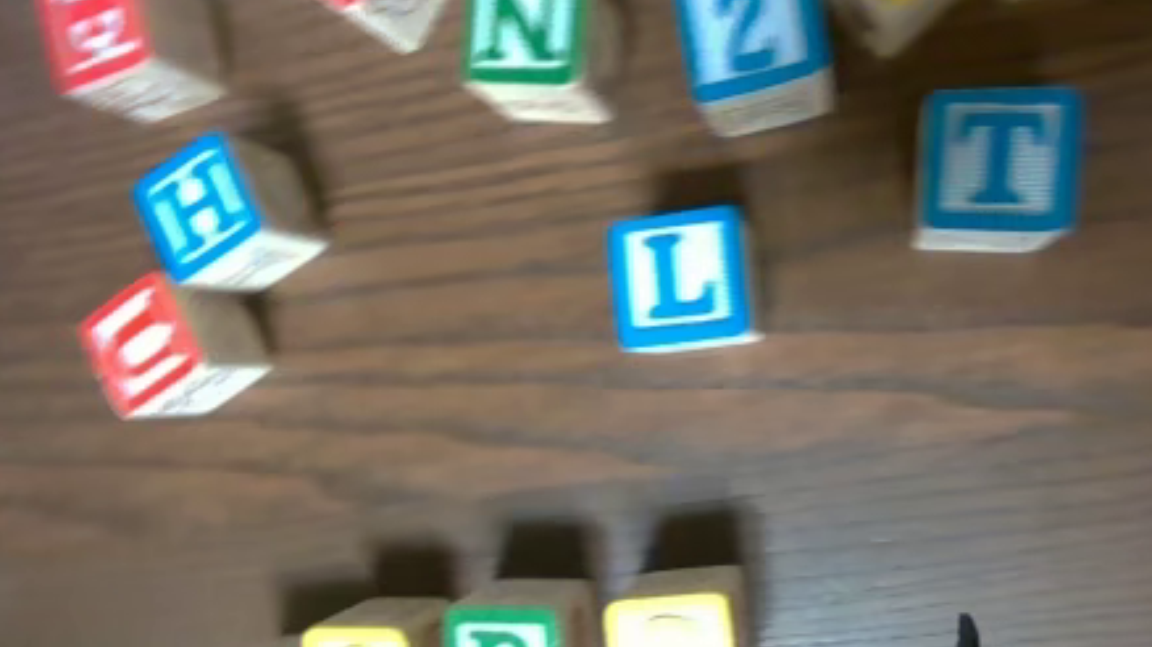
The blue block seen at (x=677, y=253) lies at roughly 20 centimetres from the camera.
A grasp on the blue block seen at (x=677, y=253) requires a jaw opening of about 3 centimetres.
